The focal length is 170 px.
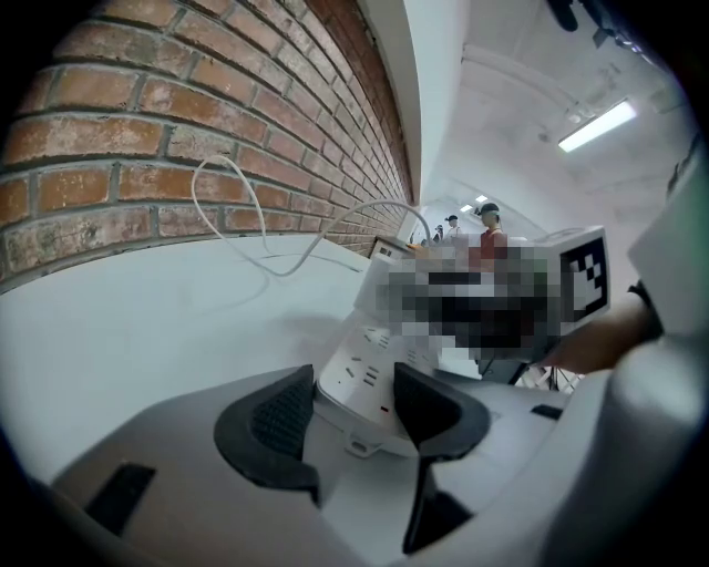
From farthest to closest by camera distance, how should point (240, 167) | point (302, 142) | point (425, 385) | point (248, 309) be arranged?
point (302, 142) > point (240, 167) > point (248, 309) > point (425, 385)

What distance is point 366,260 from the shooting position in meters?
0.509

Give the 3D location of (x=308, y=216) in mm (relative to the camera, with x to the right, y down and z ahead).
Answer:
(-150, -216, 508)

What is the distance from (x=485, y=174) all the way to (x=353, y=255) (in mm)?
3276

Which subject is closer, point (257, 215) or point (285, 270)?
point (285, 270)

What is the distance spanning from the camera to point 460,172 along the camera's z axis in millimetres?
2288

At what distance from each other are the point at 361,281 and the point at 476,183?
130.05 inches

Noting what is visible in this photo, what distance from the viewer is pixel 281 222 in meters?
0.417

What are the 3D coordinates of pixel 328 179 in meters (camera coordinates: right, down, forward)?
(-0.088, -0.345, 0.502)

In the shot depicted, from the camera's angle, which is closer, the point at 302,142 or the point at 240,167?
the point at 240,167

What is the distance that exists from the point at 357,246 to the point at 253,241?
2.811 feet

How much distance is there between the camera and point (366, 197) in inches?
33.79

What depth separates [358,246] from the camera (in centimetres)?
114.6

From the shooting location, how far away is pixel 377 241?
5.001 feet

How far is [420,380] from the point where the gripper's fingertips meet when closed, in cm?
4.6

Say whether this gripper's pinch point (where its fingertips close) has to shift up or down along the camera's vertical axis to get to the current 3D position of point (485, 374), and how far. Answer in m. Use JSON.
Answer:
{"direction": "down", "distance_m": 0.032}

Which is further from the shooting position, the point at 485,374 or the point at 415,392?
the point at 485,374

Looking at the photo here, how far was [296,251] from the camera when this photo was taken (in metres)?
0.367

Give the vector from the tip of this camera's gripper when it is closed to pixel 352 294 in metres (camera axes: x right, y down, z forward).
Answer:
(-0.012, -0.035, 0.177)

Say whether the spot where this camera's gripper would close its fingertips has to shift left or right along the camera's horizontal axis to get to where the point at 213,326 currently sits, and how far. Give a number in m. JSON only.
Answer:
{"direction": "left", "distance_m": 0.141}

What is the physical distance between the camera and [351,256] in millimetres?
494

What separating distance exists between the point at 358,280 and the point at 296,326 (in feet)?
0.630

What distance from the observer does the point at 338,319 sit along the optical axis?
0.211 m

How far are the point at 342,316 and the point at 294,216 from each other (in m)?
0.367

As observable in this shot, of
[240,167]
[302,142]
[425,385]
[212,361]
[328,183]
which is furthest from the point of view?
[328,183]

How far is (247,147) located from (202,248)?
0.666ft

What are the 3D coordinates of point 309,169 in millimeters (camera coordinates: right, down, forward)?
(-126, -317, 406)
